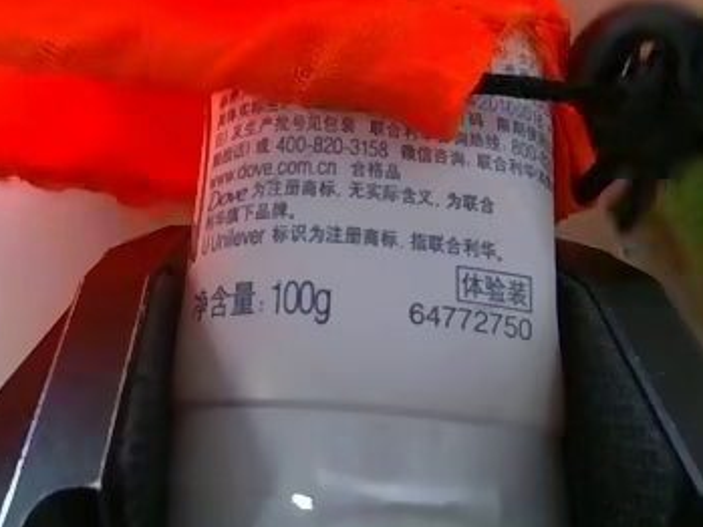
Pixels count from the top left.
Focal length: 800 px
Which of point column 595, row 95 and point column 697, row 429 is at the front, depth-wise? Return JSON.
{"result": "point column 697, row 429"}
